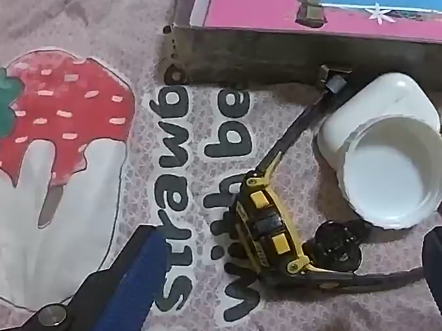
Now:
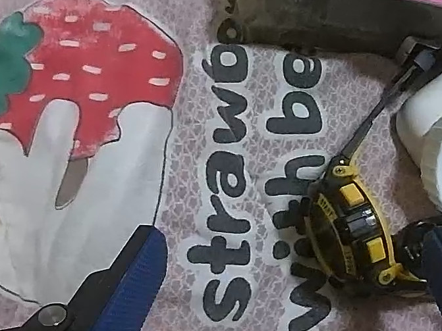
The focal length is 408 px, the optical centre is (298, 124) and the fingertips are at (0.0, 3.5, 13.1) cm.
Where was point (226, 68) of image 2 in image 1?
[170, 105]
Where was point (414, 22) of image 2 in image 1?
[332, 52]
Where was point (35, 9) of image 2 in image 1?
[16, 65]
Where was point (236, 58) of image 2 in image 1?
[179, 97]
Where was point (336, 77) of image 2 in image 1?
[264, 106]
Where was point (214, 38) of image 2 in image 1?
[161, 81]
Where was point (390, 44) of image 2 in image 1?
[311, 73]
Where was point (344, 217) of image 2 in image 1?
[253, 218]
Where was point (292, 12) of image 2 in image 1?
[223, 55]
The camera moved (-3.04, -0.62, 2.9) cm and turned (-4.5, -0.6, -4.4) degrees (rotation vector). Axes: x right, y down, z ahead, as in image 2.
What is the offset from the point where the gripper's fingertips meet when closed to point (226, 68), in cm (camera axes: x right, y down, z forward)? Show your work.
Match in image 1: (170, 105)
Lens distortion: too large to triangulate
Estimated depth ≈ 17.0 cm
Right of the camera = (x − centre x) × depth ÷ focal length = (226 − 298) × 17.0 ÷ 408 = -3.0 cm
Down from the camera = (y − centre y) × depth ÷ focal length = (68 − 124) × 17.0 ÷ 408 = -2.3 cm
Offset = (right, down, depth) − fingertips = (-3.0, -2.3, 17.0) − (0.0, 3.5, 13.1) = (-3.0, -5.8, 3.9) cm
Between the fingers? no
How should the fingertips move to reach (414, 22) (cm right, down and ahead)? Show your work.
Match in image 1: (332, 52)
Lens distortion: too large to triangulate
Estimated depth ≈ 16.1 cm
Right of the camera ≈ 4.8 cm
Down from the camera ≈ -4.3 cm
Offset = (right, down, depth) − fingertips = (4.8, -4.3, 16.1) − (0.0, 3.5, 13.1) = (4.8, -7.8, 3.0) cm
Between the fingers? no
